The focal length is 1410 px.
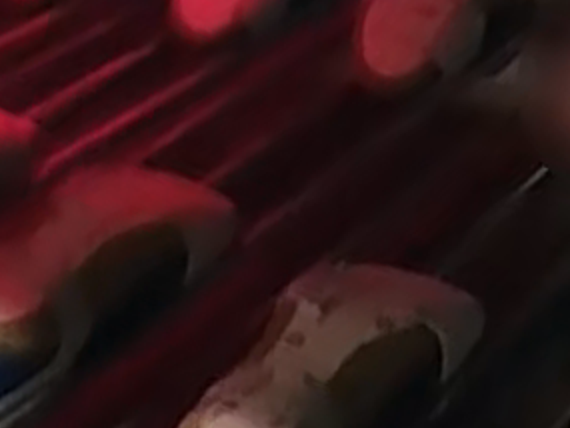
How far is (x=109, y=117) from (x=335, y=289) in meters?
0.386

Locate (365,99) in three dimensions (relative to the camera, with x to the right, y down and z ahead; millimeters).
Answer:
(62, -89, 1117)

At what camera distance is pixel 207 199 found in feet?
3.020

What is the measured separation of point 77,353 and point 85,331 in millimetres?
14

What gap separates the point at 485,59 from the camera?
113.1 centimetres

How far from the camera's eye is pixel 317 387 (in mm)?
738

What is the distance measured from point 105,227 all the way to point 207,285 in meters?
0.082

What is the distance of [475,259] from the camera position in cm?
99.1

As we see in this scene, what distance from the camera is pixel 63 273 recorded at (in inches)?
32.58

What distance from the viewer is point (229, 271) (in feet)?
3.098

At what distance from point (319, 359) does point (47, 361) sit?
0.547 ft

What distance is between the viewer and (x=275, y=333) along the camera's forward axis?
0.758m

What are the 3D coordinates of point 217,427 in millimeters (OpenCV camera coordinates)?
(-33, 103, 677)

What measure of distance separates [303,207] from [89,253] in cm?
20.7

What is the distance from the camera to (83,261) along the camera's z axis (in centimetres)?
83.8

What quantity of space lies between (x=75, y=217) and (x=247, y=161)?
0.661 feet

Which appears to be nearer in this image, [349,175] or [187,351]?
[187,351]

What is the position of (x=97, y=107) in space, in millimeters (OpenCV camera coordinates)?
(-150, -85, 1136)

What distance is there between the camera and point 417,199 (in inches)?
40.35
